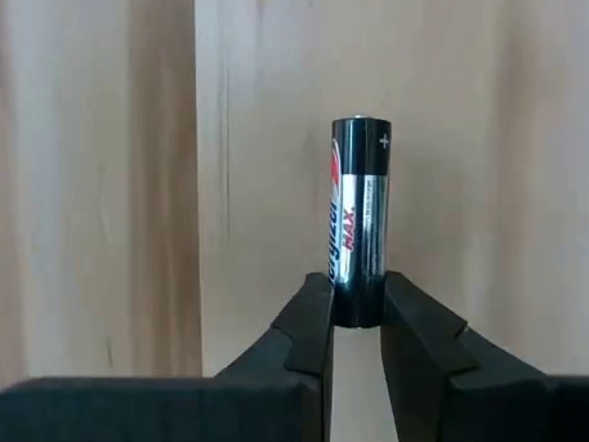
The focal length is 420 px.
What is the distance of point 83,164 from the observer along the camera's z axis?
0.11m

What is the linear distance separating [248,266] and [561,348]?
112mm

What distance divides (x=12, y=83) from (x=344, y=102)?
0.08 meters

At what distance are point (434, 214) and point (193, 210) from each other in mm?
71

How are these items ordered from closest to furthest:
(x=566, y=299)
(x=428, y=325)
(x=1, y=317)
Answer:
(x=428, y=325) < (x=1, y=317) < (x=566, y=299)

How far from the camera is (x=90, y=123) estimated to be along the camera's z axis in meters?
0.11

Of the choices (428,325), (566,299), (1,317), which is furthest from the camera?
(566,299)

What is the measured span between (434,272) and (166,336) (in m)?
0.08

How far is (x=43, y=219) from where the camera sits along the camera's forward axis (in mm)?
110

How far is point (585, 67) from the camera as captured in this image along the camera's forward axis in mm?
129

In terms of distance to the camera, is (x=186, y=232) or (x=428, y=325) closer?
(x=428, y=325)

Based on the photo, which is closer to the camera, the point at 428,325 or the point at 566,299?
the point at 428,325

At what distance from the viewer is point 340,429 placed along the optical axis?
0.13 metres

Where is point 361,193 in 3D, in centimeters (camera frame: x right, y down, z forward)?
(1.5, -0.6, 9.3)

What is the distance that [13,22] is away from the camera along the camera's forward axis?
0.10 meters

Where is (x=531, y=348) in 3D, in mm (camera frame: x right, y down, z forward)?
(81, 43, 136)

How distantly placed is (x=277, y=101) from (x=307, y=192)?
27 millimetres

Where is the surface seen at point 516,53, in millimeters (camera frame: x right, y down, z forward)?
(69, -52, 125)

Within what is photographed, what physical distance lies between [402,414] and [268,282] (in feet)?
0.17

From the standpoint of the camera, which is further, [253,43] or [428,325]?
[253,43]

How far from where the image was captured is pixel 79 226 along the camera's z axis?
4.39 inches

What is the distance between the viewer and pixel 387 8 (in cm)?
11.8

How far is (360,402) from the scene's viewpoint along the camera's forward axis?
12.9cm
